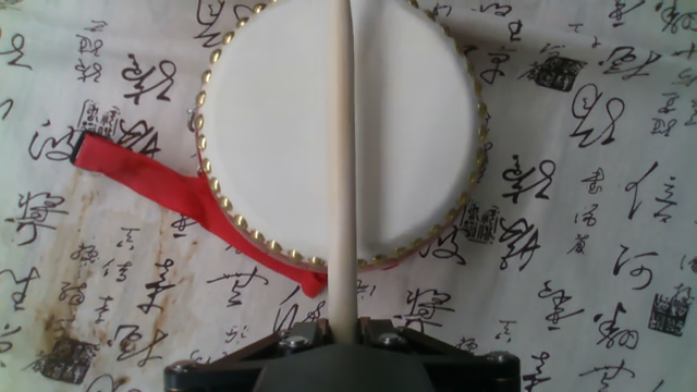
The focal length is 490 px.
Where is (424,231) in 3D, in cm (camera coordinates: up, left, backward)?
(-2.2, -4.0, -27.3)

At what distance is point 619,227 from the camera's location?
392 mm

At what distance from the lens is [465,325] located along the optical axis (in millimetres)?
382

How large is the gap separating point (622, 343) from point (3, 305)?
473 millimetres

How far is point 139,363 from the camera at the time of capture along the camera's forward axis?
0.37 meters

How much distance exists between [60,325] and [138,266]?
7.1 centimetres

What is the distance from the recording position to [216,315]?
1.222 ft

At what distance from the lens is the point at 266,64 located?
26.6cm

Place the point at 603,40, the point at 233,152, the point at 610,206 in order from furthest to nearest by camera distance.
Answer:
1. the point at 610,206
2. the point at 603,40
3. the point at 233,152

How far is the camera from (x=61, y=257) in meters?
0.37

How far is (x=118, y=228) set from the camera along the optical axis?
14.60 inches

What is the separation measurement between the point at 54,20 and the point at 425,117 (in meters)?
0.29

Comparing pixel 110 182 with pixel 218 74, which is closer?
pixel 218 74

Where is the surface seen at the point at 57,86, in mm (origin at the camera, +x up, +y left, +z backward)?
(79, 220, -370)

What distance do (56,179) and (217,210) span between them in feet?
0.40

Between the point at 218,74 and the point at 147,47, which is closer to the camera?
the point at 218,74

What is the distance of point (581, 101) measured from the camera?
0.39m

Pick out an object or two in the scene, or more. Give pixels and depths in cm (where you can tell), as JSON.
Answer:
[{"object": "red ribbon", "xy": [174, 196], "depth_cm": 36.5}, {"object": "drum", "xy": [414, 130], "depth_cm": 26.9}, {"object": "pale wooden stick", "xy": [340, 152]}]
